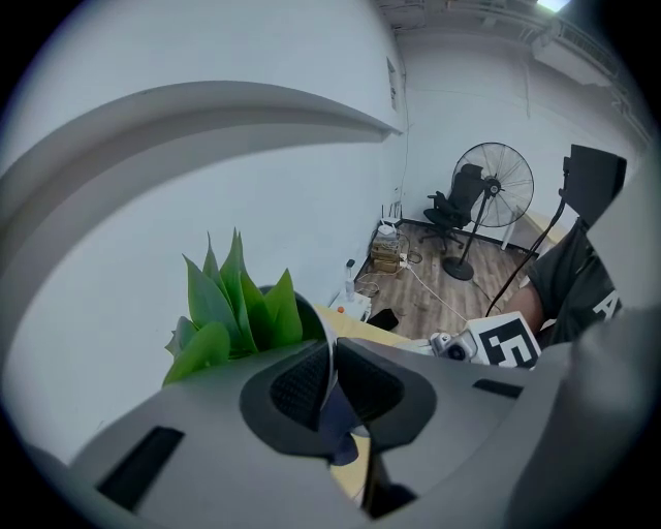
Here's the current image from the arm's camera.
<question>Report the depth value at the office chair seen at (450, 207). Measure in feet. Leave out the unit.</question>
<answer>5.6</answer>
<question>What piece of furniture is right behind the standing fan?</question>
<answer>A black office chair is right behind the standing fan.</answer>
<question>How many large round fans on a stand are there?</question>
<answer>There is one large round fan on a stand.</answer>
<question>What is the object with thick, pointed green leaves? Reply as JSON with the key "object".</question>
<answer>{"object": "plant"}</answer>
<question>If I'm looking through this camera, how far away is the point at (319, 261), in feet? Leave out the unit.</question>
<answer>3.1</answer>
